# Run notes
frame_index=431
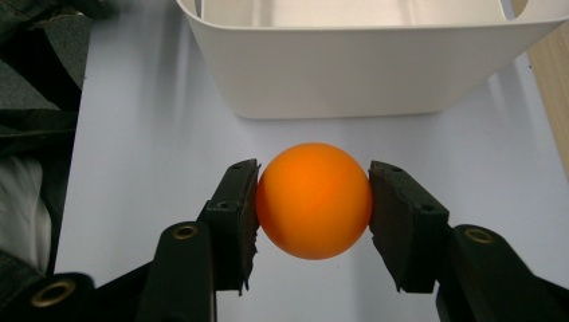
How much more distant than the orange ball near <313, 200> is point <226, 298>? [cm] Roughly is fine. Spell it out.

Nineteen centimetres.

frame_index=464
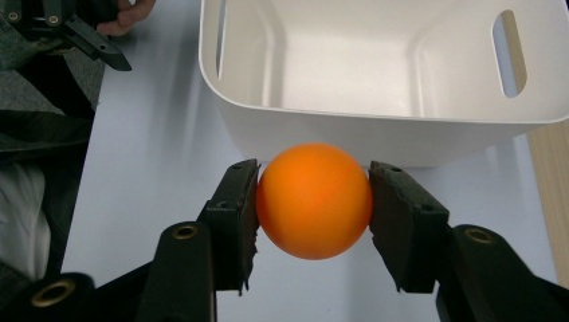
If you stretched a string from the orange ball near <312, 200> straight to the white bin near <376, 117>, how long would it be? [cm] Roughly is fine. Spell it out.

Thirteen centimetres.

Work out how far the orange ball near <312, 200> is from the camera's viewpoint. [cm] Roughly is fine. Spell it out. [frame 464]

Seven centimetres.

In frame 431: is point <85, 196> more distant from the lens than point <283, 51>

Yes.

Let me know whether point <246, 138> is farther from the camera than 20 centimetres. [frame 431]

Yes.

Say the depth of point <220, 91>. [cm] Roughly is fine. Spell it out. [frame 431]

Twenty-six centimetres.

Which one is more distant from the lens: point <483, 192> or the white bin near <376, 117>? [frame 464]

Point <483, 192>.

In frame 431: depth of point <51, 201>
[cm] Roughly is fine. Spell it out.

Thirty-eight centimetres.

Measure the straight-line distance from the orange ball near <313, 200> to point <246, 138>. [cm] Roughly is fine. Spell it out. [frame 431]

Twenty-four centimetres.

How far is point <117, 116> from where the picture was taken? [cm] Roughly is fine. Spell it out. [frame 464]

Thirty-two centimetres.

